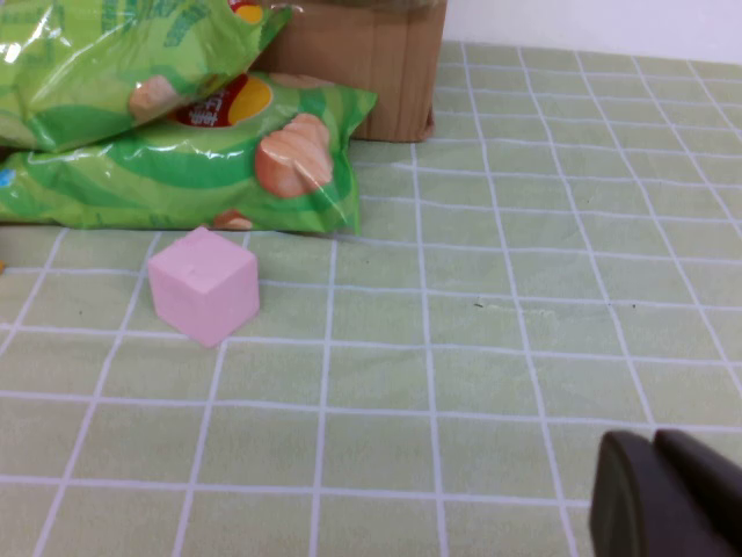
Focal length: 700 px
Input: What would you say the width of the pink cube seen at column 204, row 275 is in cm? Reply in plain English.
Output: It measures about 5.4 centimeters.
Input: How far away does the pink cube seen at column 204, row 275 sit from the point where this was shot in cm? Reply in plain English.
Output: About 30.9 centimeters from the camera.
